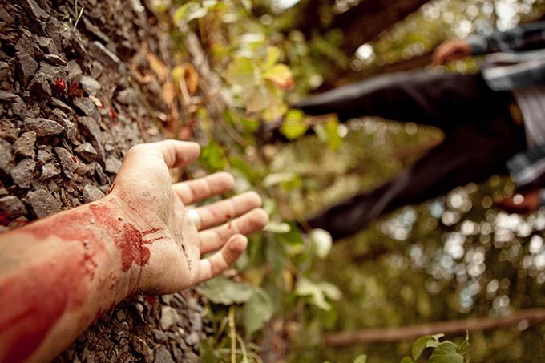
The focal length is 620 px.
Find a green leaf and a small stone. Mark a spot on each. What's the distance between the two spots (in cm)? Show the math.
Green leaf: at (225, 291), depth: about 53.3 cm
Small stone: at (92, 134), depth: about 44.5 cm
Offset in the image plane: about 15.7 cm
Depth offset = 53.3 - 44.5 = 8.8 cm
Total distance = sqrt(offset in the image plane^2 + depth offset^2) = sqrt(15.7^2 + 8.8^2) = 18.0 cm
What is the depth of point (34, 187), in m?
0.382
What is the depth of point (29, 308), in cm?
31.8
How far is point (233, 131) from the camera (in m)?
0.727
